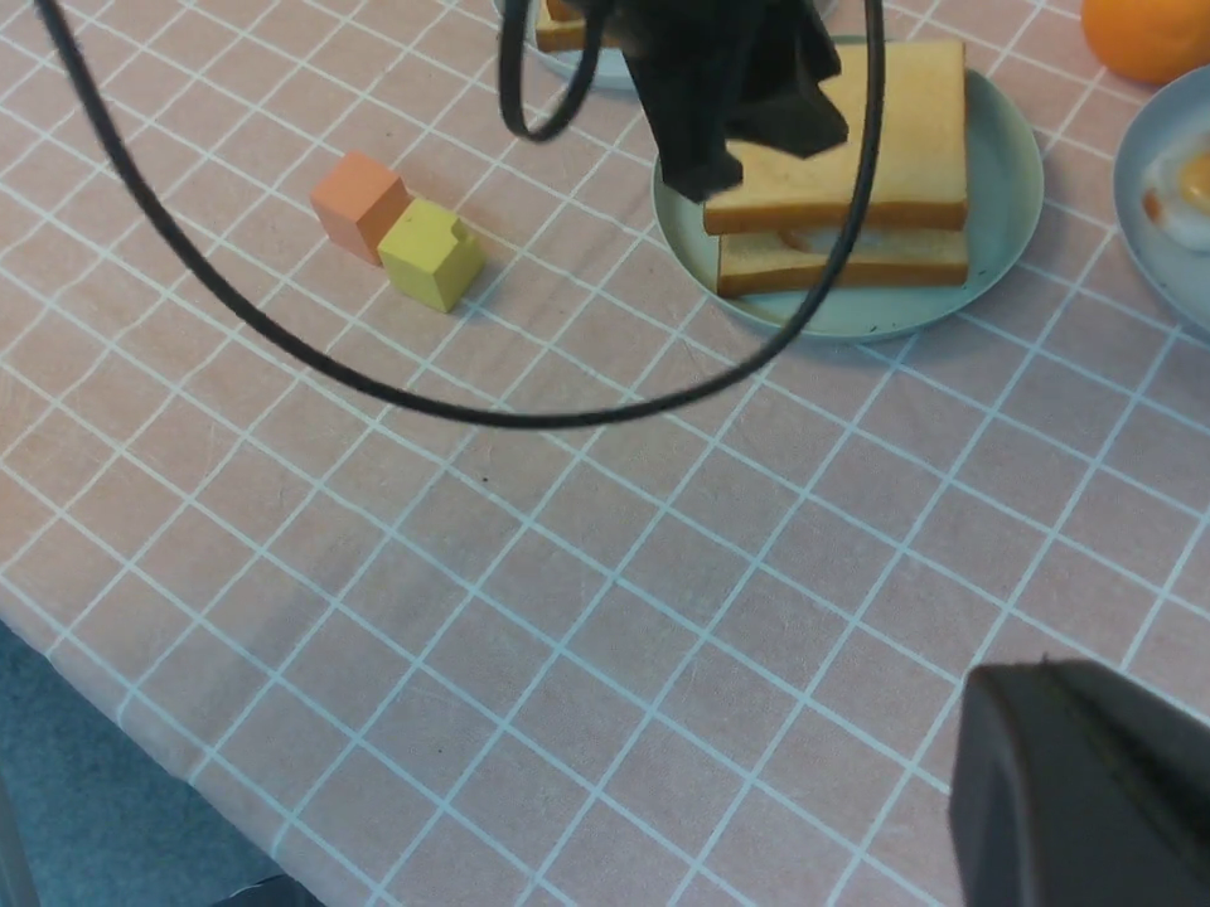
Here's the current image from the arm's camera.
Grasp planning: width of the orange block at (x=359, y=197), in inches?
1.6 in.
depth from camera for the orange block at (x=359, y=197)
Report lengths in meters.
0.569 m.
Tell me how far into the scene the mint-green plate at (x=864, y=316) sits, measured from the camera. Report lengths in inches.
21.8 in.
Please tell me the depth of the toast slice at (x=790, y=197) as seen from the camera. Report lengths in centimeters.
53.2 cm.
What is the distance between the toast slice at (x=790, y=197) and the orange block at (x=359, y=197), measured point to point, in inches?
8.3 in.
